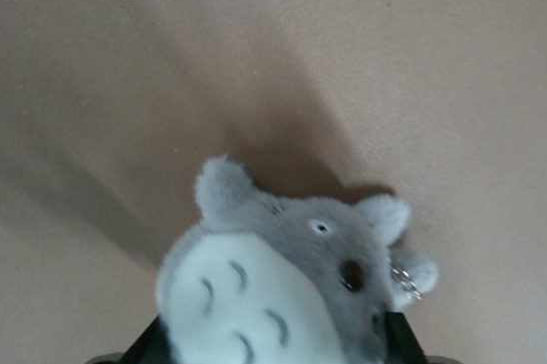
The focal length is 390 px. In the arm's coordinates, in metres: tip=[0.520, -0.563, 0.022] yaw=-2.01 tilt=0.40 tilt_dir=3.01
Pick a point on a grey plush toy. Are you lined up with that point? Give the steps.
Grey plush toy: at (274, 317)
Going straight down, the gripper lands at: (278, 295)
Offset right in the image ≈ -0.002 m
Offset up in the image ≈ 0.040 m, ignoring height (the point only appears below the landing spot because of the viewpoint)
Image right, in the arm's axes = (cos(yaw), sin(yaw)) = (cos(-2.01), sin(-2.01)) = (-0.425, -0.905)
Image up, in the arm's axes = (-sin(yaw), cos(yaw)) = (0.905, -0.425)
Move = offset right * image right + offset up * image up = -0.002 * (-0.425, -0.905) + 0.040 * (0.905, -0.425) = (0.037, -0.015) m
Goal = tip + move = (0.520, -0.563) + (0.037, -0.015) = (0.557, -0.578) m
Length of the move = sqrt(0.037^2 + (-0.015)^2) = 0.040 m
Lined up (within 0.02 m)? 0.040 >= 0.02, so no
